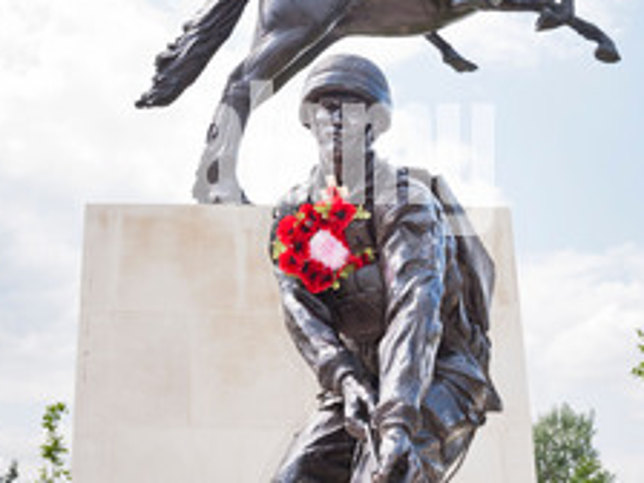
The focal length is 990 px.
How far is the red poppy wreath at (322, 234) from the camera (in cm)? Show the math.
Endpoints: (280, 273), (365, 209)
True span: about 30.8 cm
Apparent span = sqrt((365 - 280)^2 + (273 - 209)^2) = 106 px
Depth = focal length * true span / apparent span = 990 * 30.8 / 106 = 287.7 cm
